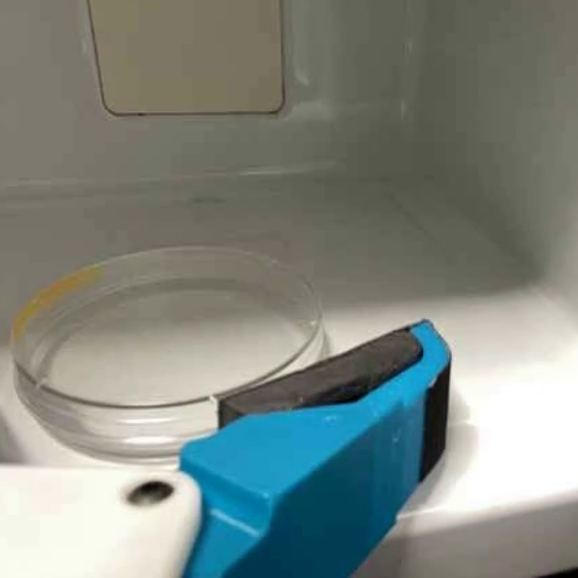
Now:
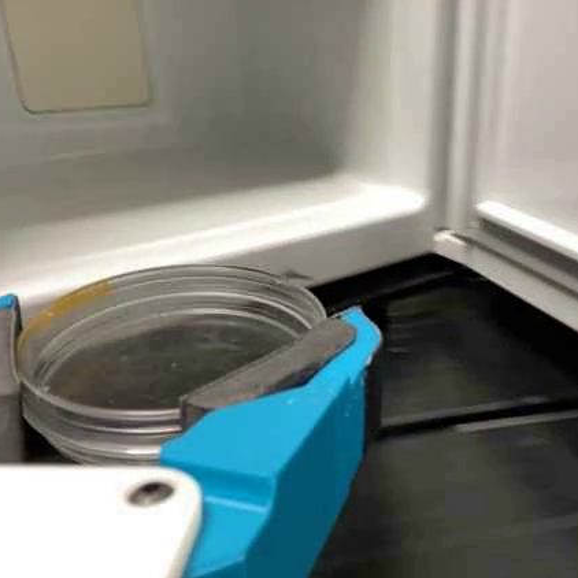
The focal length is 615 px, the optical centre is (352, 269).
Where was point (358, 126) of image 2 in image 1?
out of view
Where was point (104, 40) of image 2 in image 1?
[226, 20]
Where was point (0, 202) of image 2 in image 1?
[3, 264]
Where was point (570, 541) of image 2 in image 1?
out of view
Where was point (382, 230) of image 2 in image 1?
out of view
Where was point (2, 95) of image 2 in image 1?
[76, 86]
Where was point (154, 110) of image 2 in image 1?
[284, 125]
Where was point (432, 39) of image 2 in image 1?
out of view
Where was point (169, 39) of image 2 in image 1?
[320, 25]
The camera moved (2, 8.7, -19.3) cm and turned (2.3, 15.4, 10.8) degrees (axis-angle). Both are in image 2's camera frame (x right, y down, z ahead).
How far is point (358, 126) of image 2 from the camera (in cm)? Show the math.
Same point in image 1: out of view, so can't triangulate
Depth ≈ 43.8 cm
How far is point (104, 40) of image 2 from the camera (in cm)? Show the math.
Same point in image 1: (226, 20)
Lens distortion: small
Without the rotation = (226, 20) rotated by (-2.3, -15.4, -10.8) degrees = (-5, 70)
Shift in x = -5 − 104 = -109 px
Pixels from centre = -5 − 352 = -357 px
Depth = (focal length × move right − pixels from centre × move ahead) / shift = (615 × 2 − (-357) × (-19.3)) / (-109) = (1230 − 6890.1) / (-109) = -5660.1 / (-109) = 51.9 cm
